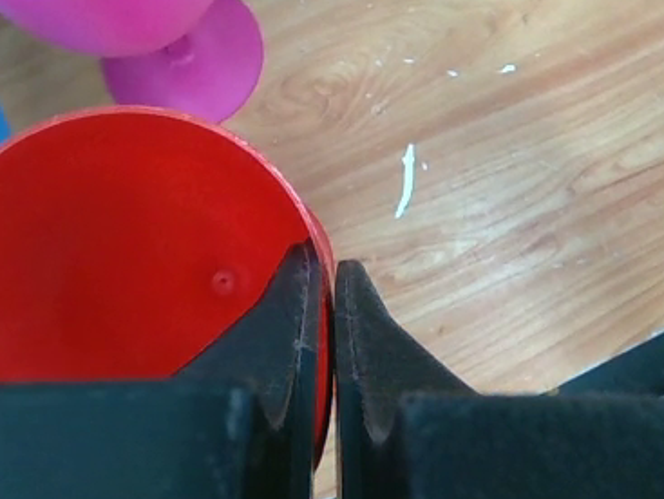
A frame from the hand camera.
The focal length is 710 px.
(1) Depth to the spot at (x=22, y=293), please. (in cm)
Solution: ~15.5 cm
(2) Check which of the spot at (x=91, y=185) and the spot at (x=464, y=38) is farther from the camera.
Solution: the spot at (x=464, y=38)
(3) Out of the spot at (x=223, y=24) and the spot at (x=60, y=239), which one is the farther away?
Solution: the spot at (x=223, y=24)
(4) i need the depth for the spot at (x=371, y=145)
(in cm)
Solution: ~32.0 cm
(5) Determine the distance from the spot at (x=60, y=239) to the spot at (x=371, y=145). (in cm)
Solution: ~18.7 cm
(6) how about the spot at (x=342, y=169), is it farther than 70 cm from the camera
Return a boolean.
Solution: false
